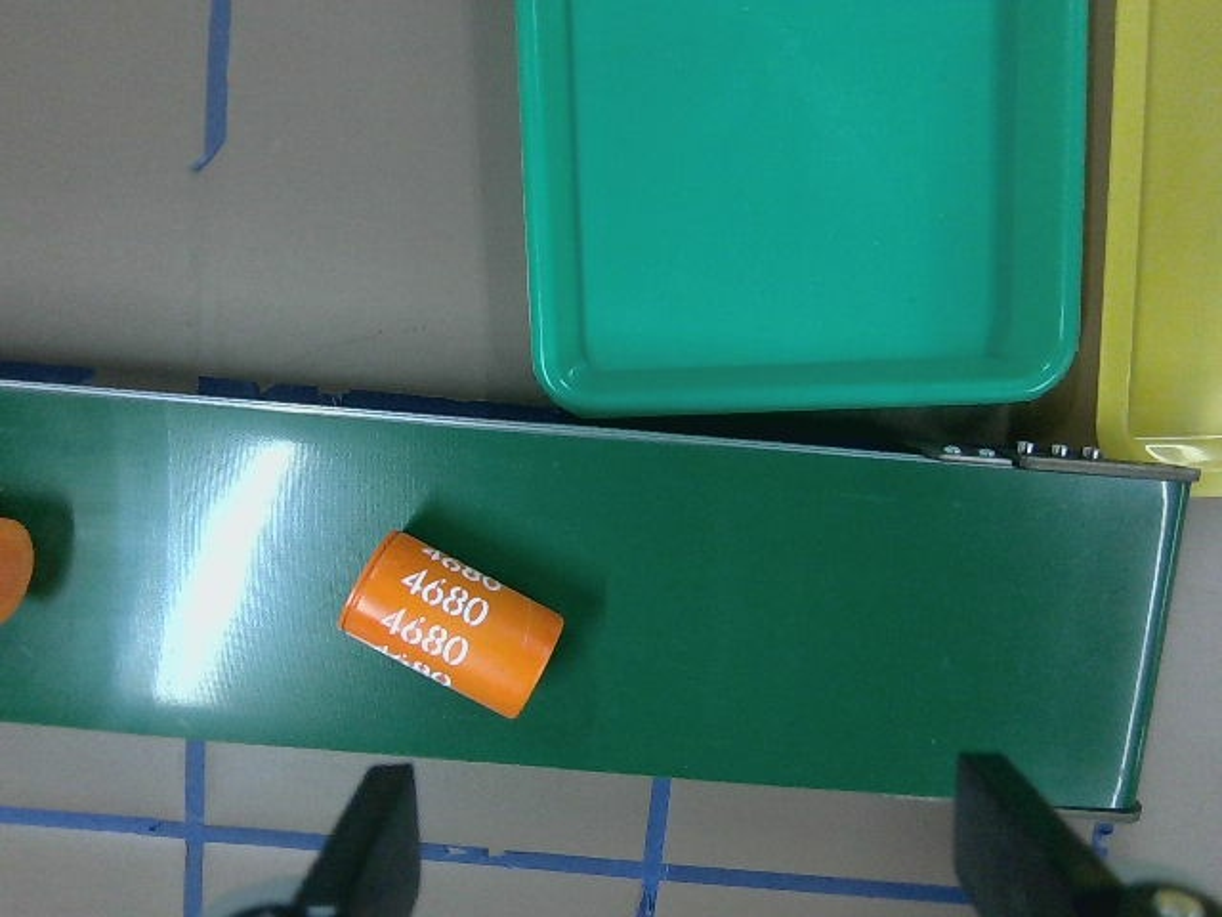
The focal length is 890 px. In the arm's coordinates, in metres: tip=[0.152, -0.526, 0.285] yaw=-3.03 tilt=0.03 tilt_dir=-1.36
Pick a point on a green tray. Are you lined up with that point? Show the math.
Green tray: at (799, 201)
Going straight down, the gripper lands at: (646, 553)
Gap right in the picture ≈ 0.076 m
Gap up in the picture ≈ 0.157 m
Picture right, in the arm's axes = (cos(yaw), sin(yaw)) = (cos(-3.03), sin(-3.03)) = (-0.994, -0.111)
Picture up, in the arm's axes = (-sin(yaw), cos(yaw)) = (0.111, -0.994)
Move = gap right × picture right + gap up × picture up = 0.076 × (-0.994, -0.111) + 0.157 × (0.111, -0.994) = (-0.058, -0.164) m
Goal = tip + move = (0.152, -0.526) + (-0.058, -0.164) = (0.094, -0.690) m
Length of the move = √((-0.058)² + (-0.164)²) = 0.174 m
Lined up (within 0.02 m)? 0.174 ≥ 0.02, so no
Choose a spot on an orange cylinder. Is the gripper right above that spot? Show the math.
Orange cylinder: at (426, 610)
Going straight down, the gripper lands at: (646, 553)
Gap right in the picture ≈ -0.091 m
Gap up in the picture ≈ -0.018 m
Picture right, in the arm's axes = (cos(yaw), sin(yaw)) = (cos(-3.03), sin(-3.03)) = (-0.994, -0.111)
Picture up, in the arm's axes = (-sin(yaw), cos(yaw)) = (0.111, -0.994)
Move = gap right × picture right + gap up × picture up = -0.091 × (-0.994, -0.111) + (-0.018) × (0.111, -0.994) = (0.088, 0.028) m
Goal = tip + move = (0.152, -0.526) + (0.088, 0.028) = (0.240, -0.498) m
Length of the move = √(0.088² + 0.028²) = 0.092 m
Lined up (within 0.02 m)? 0.092 ≥ 0.02, so no
